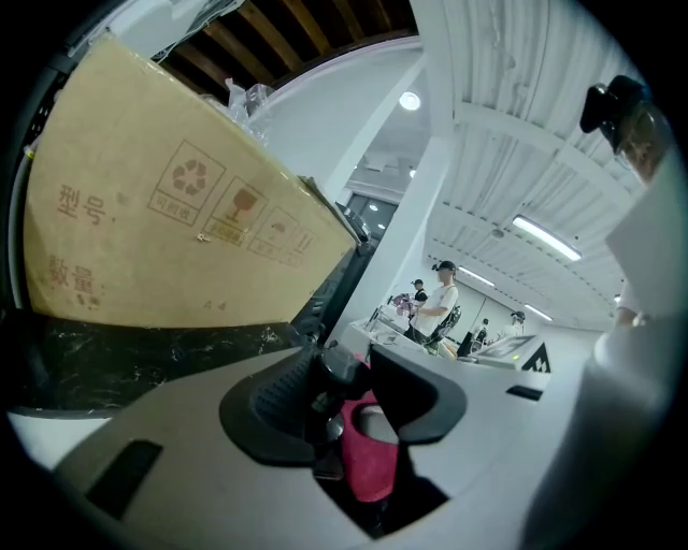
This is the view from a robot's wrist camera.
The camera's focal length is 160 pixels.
Between the point at (281, 272) and the point at (339, 172), the more distant from the lens is the point at (339, 172).
Between the point at (196, 204) and the point at (355, 222), the more distant from the lens is the point at (355, 222).
Between the point at (318, 327) and the point at (275, 244), the more distant from the lens is the point at (318, 327).
